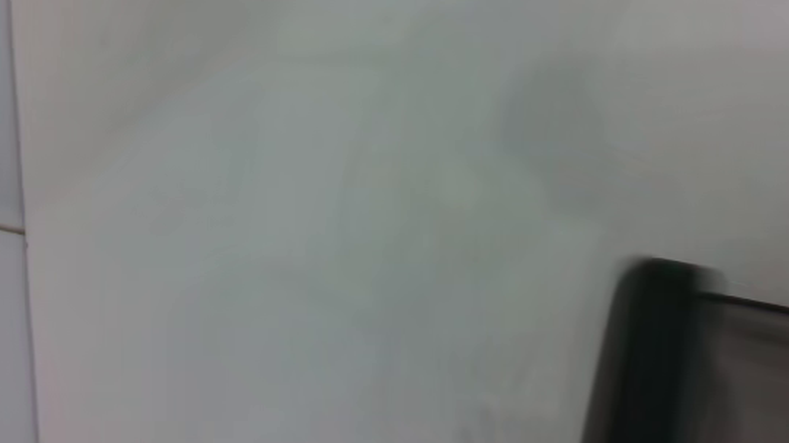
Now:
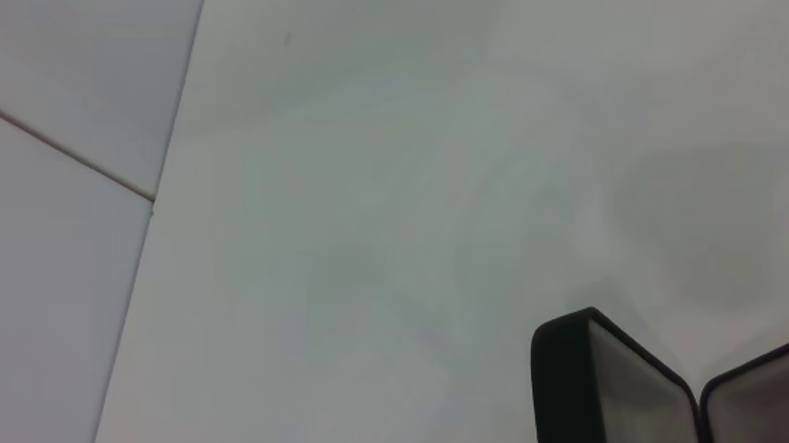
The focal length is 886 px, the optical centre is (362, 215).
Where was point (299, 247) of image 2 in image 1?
[172, 223]
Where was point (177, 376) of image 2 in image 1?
[98, 380]
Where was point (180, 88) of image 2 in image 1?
[14, 121]
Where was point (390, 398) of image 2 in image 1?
[291, 321]
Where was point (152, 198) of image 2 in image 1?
[22, 231]
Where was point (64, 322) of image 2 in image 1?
out of view
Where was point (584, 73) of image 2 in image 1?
out of view
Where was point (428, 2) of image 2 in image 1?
out of view
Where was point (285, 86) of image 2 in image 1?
[112, 85]
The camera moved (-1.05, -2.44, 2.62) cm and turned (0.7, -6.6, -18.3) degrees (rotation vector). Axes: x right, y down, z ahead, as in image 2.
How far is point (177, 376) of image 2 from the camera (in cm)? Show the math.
In image 1: (98, 380)
Lens distortion: small
Without the rotation = (98, 380) rotated by (-0.7, 6.6, 18.3) degrees = (165, 313)
Disparity in y = 313 - 376 = -63 px
Pixels from centre = 313 - 215 = 98 px
Depth = (focal length · move down - pixels from centre · move ahead) / disparity = (886 · (-2.44) - 98 · 2.62) / (-63) = (-2161.84 - 256.76) / (-63) = -2418.6 / (-63) = 38.4 cm
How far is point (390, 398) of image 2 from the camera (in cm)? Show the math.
In image 1: (291, 321)
Lens distortion: small
Without the rotation = (291, 321) rotated by (-0.7, 6.6, 18.3) degrees = (360, 320)
Disparity in y = 320 - 398 = -78 px
Pixels from centre = 320 - 215 = 105 px
Depth = (focal length · move down - pixels from centre · move ahead) / disparity = (886 · (-2.44) - 105 · 2.62) / (-78) = (-2161.84 - 275.1) / (-78) = -2436.94 / (-78) = 31.2 cm
